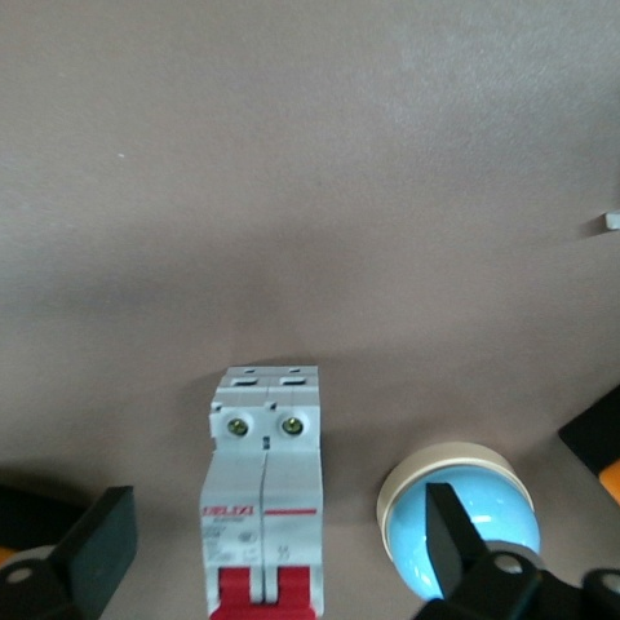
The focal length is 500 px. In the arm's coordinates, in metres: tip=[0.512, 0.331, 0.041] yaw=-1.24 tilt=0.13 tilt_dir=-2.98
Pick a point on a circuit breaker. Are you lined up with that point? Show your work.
Circuit breaker: pixel (262, 506)
Spot straight below the gripper: (280, 493)
Error right in the image: about -0.003 m
Error up in the image: about 0.009 m (measured parallel to the ground, though from here the point appears below the landing spot)
Image right, in the arm's axes = (cos(yaw), sin(yaw)) = (cos(-1.24), sin(-1.24)) = (0.325, -0.946)
Image up, in the arm's axes = (-sin(yaw), cos(yaw)) = (0.946, 0.325)
Move = error right * image right + error up * image up = -0.003 * (0.325, -0.946) + 0.009 * (0.946, 0.325) = (0.008, 0.006) m
Goal = tip + move = (0.512, 0.331) + (0.008, 0.006) = (0.520, 0.337) m
Distance to move = sqrt(0.008^2 + 0.006^2) = 0.010 m
Lined up (within 0.02 m)? 0.010 < 0.02, so yes
